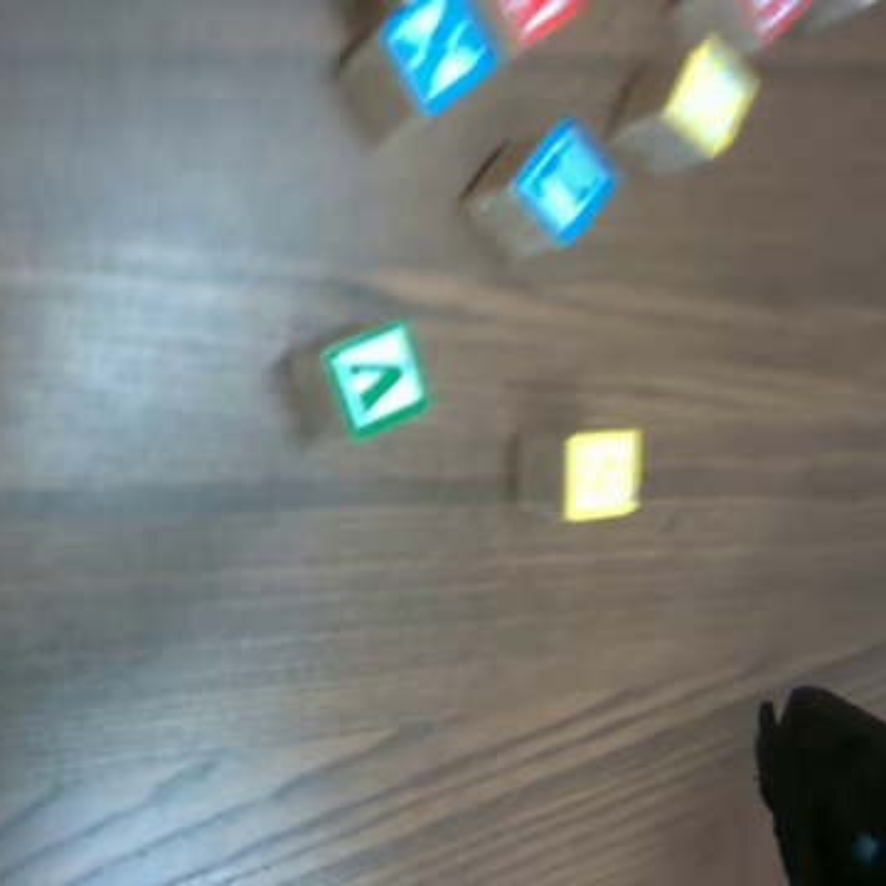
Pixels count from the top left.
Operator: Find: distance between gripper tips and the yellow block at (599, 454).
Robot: About 20.2 centimetres
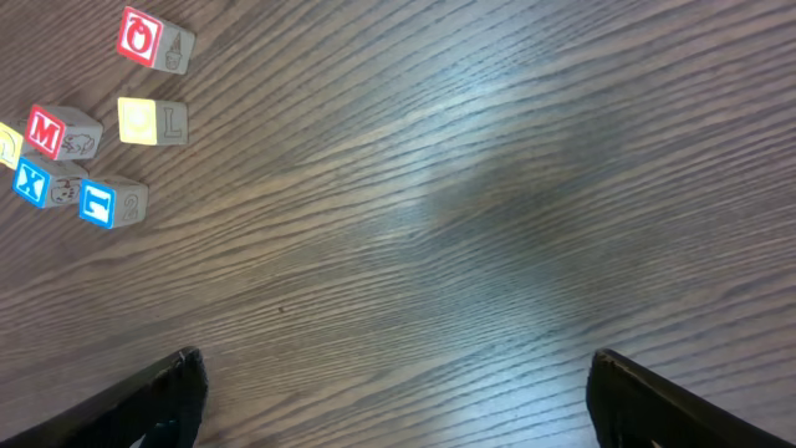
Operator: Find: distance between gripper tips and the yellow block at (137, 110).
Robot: About 26.6 centimetres
